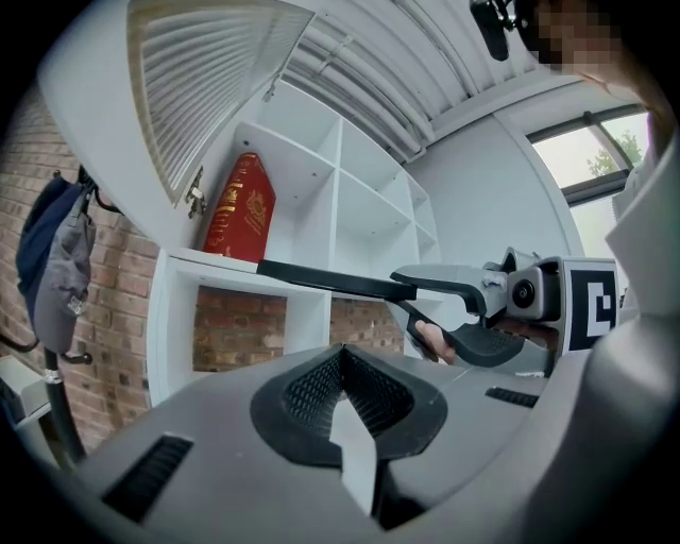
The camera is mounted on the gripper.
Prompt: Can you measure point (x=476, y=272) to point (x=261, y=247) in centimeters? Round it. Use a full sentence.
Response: Point (x=476, y=272) and point (x=261, y=247) sit about 46 cm from each other.

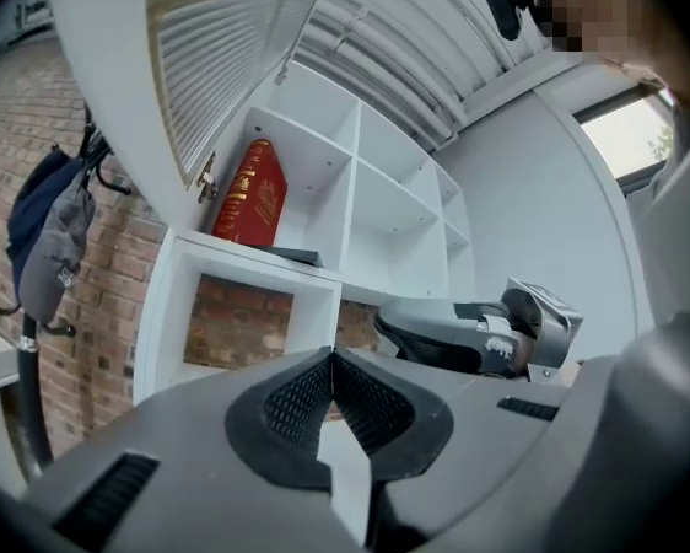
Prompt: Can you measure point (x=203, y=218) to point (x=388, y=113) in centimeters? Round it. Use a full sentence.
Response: Point (x=203, y=218) and point (x=388, y=113) sit about 152 cm from each other.

